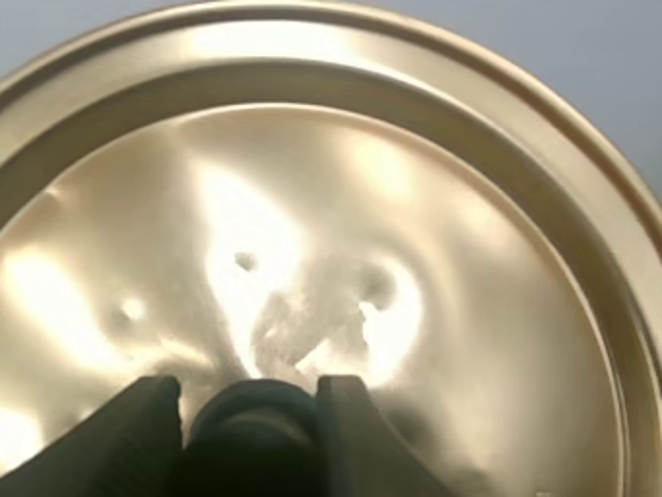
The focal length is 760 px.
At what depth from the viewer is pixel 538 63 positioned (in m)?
0.386

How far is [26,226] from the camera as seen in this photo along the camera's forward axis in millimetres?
157

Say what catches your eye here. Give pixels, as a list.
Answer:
- lid [259,278]

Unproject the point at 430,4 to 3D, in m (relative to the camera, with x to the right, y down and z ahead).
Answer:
(0.047, -0.115, 0.353)

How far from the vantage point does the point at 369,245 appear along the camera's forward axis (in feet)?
0.509

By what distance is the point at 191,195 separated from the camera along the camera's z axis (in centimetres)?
15.6

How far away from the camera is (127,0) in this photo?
0.309 m

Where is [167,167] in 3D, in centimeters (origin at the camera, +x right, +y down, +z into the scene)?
(-3.4, -1.7, 15.7)

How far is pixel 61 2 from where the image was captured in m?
0.303

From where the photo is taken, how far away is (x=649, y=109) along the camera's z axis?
16.69 inches

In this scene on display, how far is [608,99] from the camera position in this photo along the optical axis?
411 millimetres
